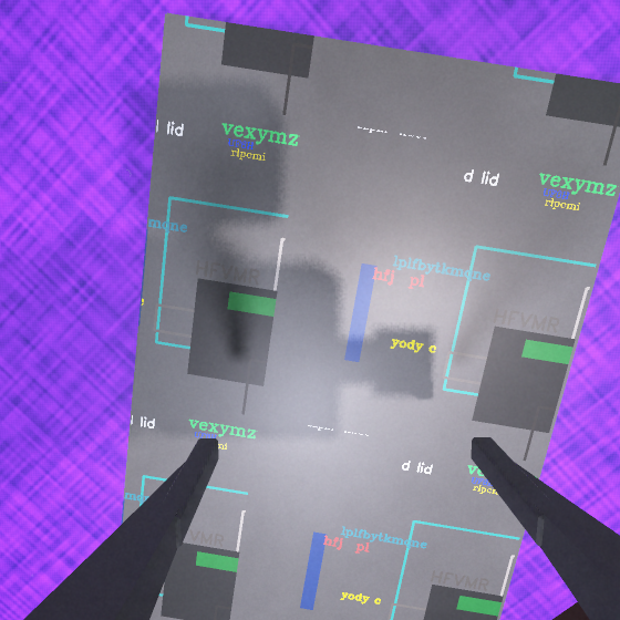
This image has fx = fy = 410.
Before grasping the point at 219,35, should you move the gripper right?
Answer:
No.
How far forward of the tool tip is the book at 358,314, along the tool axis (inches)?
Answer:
~1.6 in.
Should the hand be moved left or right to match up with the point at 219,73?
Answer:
Left.
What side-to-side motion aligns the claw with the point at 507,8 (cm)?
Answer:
Right by 6.0 cm.
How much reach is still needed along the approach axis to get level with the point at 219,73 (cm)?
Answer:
~4.0 cm.
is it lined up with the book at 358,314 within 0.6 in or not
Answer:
No.
